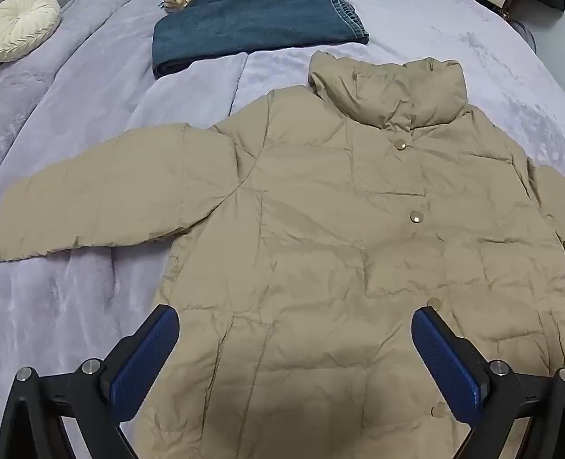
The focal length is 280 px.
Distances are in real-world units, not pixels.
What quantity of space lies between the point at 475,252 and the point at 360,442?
226 millimetres

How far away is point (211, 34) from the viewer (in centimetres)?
44.4

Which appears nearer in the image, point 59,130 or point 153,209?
point 153,209

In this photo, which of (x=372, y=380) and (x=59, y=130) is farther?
(x=59, y=130)

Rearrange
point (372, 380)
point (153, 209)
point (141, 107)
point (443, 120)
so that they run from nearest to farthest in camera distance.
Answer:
point (372, 380) → point (153, 209) → point (443, 120) → point (141, 107)

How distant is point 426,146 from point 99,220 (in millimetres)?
391

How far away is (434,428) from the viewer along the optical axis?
0.18 m

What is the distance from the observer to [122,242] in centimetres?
24.6

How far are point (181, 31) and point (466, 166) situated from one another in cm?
57.5

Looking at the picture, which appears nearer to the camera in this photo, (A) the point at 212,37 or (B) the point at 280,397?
(B) the point at 280,397

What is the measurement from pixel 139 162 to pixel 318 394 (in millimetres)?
300

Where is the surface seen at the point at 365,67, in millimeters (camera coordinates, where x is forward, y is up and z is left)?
(341, 231, -116)

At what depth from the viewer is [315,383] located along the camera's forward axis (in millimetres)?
213

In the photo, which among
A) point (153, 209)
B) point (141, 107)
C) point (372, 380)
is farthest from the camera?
point (141, 107)

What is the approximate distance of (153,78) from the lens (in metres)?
0.43

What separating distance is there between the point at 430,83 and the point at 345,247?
0.862 feet

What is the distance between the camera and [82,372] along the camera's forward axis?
61 mm

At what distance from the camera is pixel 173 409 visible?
0.21 metres

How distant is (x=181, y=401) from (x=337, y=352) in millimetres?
150

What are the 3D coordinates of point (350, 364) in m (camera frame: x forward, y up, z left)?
(0.214, -0.114, -0.056)

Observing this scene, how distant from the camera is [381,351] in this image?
0.21 m

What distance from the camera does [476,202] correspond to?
284 mm

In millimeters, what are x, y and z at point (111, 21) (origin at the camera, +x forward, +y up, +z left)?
(523, 588, 497)
